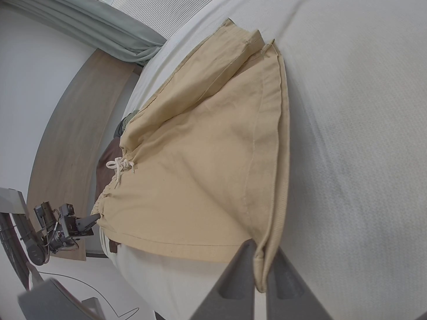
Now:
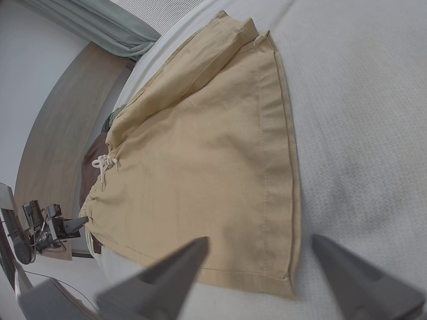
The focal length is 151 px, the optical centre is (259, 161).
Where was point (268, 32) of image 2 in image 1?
[273, 40]
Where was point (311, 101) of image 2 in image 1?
[313, 111]
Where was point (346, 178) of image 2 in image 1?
[342, 177]
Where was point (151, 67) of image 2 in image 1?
[160, 73]
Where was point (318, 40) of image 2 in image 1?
[320, 53]
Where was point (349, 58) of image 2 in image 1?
[347, 71]
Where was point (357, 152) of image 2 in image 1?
[351, 155]
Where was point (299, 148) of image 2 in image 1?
[303, 152]
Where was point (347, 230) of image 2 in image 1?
[344, 221]
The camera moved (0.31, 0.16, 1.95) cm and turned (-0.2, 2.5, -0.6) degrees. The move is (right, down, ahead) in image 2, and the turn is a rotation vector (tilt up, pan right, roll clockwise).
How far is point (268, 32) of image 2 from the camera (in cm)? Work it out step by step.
Same point in image 1: (273, 40)
Lens distortion: too large to triangulate
Estimated depth ≈ 15.4 cm
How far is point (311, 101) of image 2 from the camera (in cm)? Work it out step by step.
Same point in image 1: (313, 111)
Lens distortion: too large to triangulate
Estimated depth ≈ 10.4 cm
